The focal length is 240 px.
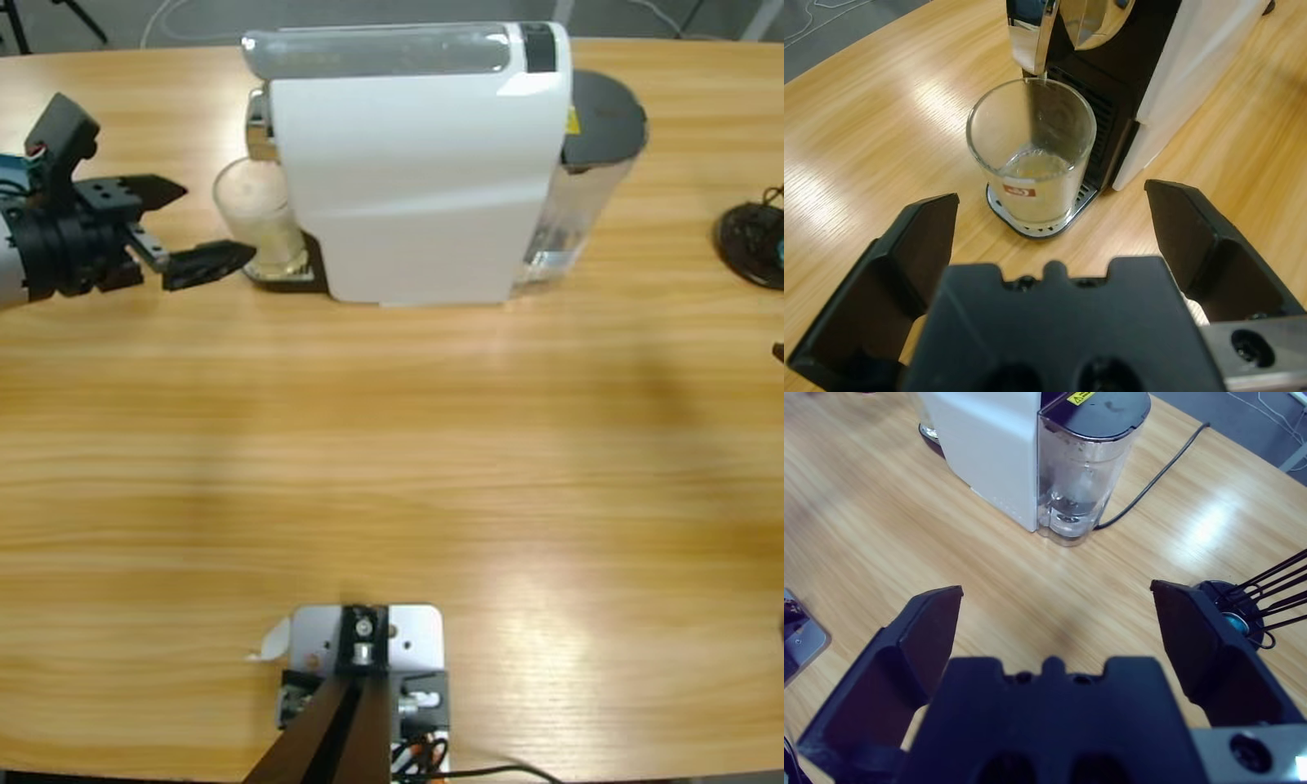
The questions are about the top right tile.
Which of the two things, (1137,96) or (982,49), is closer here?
(1137,96)

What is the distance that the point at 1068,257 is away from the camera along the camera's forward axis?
21.4cm

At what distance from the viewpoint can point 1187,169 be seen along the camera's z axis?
0.252 metres

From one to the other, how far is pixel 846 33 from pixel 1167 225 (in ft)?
7.702

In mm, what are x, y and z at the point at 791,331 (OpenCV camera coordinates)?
(-210, 97, 187)

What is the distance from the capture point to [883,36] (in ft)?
1.115

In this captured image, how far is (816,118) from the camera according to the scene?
279mm

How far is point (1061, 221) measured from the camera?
196 millimetres

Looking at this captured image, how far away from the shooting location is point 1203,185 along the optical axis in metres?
0.245

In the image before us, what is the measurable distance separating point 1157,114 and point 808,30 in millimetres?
2591

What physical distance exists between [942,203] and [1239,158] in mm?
296

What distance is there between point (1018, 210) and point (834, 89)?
1.064ft

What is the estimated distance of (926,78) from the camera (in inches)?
12.01

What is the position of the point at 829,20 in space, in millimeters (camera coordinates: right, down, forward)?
(-1564, -1354, 1622)

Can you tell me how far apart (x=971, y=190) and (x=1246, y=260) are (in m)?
0.222

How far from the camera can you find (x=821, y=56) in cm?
146.4

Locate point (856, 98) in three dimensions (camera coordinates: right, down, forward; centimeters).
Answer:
(-23.6, -13.9, 29.2)

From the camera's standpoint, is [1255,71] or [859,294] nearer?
[859,294]

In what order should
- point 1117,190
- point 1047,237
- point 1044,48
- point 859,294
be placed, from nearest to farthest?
point 859,294 → point 1044,48 → point 1047,237 → point 1117,190

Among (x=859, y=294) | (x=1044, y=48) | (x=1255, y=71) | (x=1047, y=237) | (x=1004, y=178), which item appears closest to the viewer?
(x=859, y=294)

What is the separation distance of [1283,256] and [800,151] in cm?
50.0

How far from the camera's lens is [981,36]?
339 mm

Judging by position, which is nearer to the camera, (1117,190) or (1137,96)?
(1137,96)
